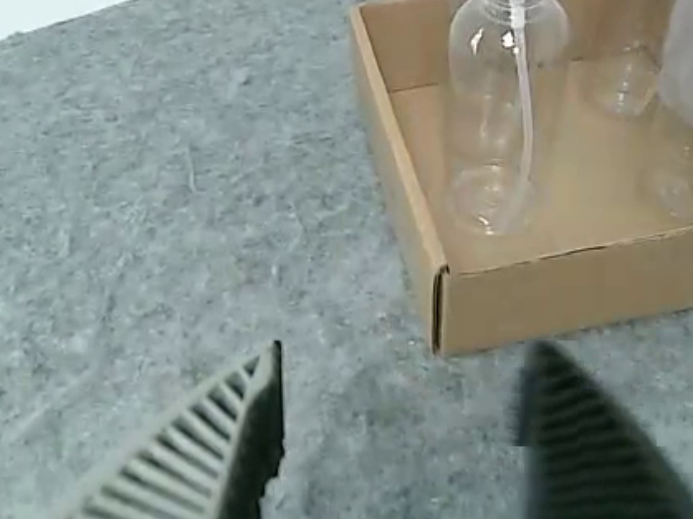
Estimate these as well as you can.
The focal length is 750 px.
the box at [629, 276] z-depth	22.7 cm
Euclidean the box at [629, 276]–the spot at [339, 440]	10.2 cm
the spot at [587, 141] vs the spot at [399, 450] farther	The spot at [587, 141]
